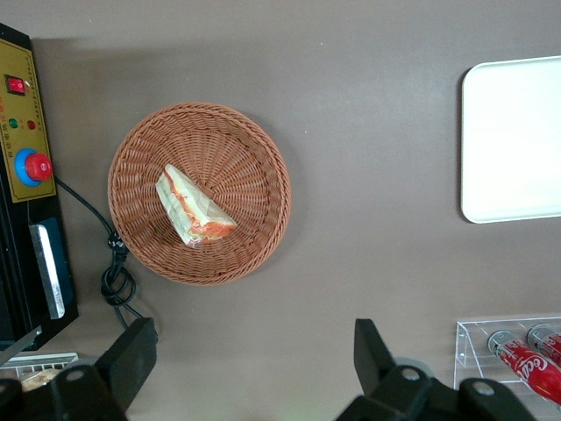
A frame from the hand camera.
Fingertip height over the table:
439 millimetres
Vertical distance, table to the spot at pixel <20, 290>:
125 millimetres
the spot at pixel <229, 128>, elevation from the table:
32 millimetres
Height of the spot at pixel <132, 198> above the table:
26 millimetres
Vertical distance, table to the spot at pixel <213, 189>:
18 millimetres
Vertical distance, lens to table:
590 millimetres
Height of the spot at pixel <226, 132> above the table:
20 millimetres
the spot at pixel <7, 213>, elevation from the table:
123 millimetres
